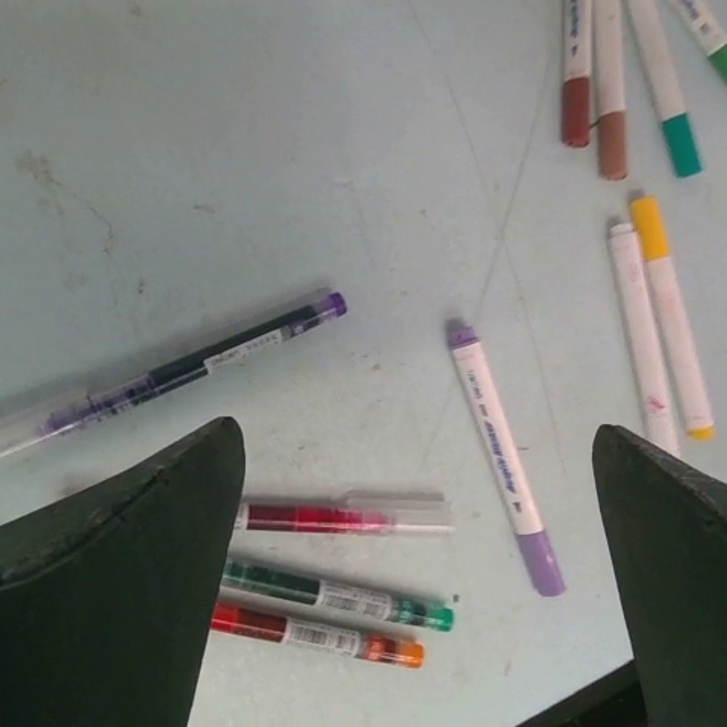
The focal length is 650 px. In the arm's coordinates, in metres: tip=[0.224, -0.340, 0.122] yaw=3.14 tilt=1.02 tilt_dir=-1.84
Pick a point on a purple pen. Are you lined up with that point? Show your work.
Purple pen: pixel (5, 438)
Where the gripper would land if it went straight down: (303, 435)
Error right in the picture ~ -0.100 m
Error up in the picture ~ 0.000 m
Picture right, in the arm's axes = (cos(yaw), sin(yaw)) = (cos(3.14), sin(3.14)) = (-1.000, 0.002)
Picture up, in the arm's axes = (-sin(yaw), cos(yaw)) = (-0.002, -1.000)
Move = error right * picture right + error up * picture up = -0.100 * (-1.000, 0.002) + 0.000 * (-0.002, -1.000) = (0.100, 0.000) m
Target = tip + move = (0.224, -0.340) + (0.100, 0.000) = (0.324, -0.340) m
Distance to move = sqrt(0.100**2 + 0.000**2) = 0.100 m
Lined up (within 0.02 m)? 0.100 >= 0.02, so no
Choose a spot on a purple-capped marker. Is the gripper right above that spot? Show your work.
Purple-capped marker: pixel (464, 341)
Where the gripper would land if it went straight down: (303, 435)
Error right in the picture ~ 0.066 m
Error up in the picture ~ 0.038 m
Picture right, in the arm's axes = (cos(yaw), sin(yaw)) = (cos(3.14), sin(3.14)) = (-1.000, 0.002)
Picture up, in the arm's axes = (-sin(yaw), cos(yaw)) = (-0.002, -1.000)
Move = error right * picture right + error up * picture up = 0.066 * (-1.000, 0.002) + 0.038 * (-0.002, -1.000) = (-0.066, -0.038) m
Target = tip + move = (0.224, -0.340) + (-0.066, -0.038) = (0.158, -0.378) m
Distance to move = sqrt((-0.066)**2 + (-0.038)**2) = 0.076 m
Lined up (within 0.02 m)? 0.076 >= 0.02, so no
